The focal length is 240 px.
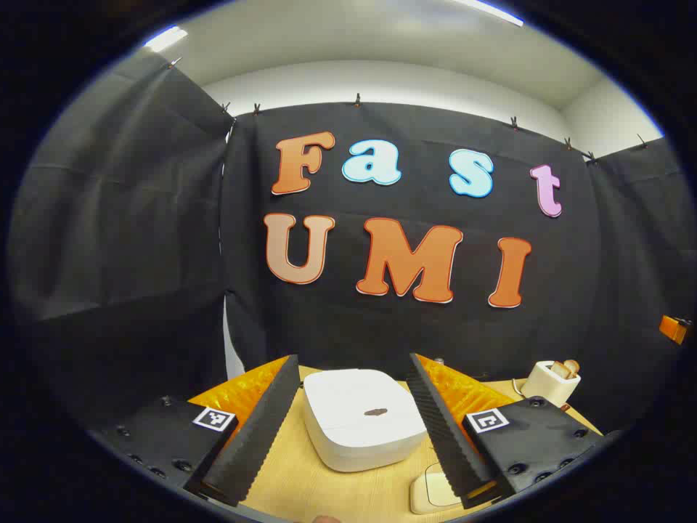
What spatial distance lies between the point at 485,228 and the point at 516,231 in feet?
0.481

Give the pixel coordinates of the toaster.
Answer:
(551, 381)

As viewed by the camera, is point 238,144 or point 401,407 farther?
point 238,144

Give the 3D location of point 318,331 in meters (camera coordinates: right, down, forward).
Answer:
(-0.127, 0.334, 0.927)

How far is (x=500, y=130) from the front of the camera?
0.723m

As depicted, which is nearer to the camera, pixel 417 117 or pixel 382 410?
pixel 382 410

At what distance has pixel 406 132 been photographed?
0.808 meters

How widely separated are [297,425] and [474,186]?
1091mm

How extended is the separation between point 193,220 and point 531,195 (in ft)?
4.696

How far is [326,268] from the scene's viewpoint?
2.911ft

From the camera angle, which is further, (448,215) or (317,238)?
(317,238)

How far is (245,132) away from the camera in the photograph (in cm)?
96.5

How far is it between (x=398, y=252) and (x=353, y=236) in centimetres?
18.0

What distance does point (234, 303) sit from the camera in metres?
1.013

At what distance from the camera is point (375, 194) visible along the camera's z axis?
2.745ft

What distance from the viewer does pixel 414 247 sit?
2.636ft

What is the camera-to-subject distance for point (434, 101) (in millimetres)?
803

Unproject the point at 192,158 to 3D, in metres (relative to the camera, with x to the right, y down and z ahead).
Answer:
(-0.683, -0.513, 0.751)

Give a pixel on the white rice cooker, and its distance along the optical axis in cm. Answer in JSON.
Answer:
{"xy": [359, 422], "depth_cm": 31.9}
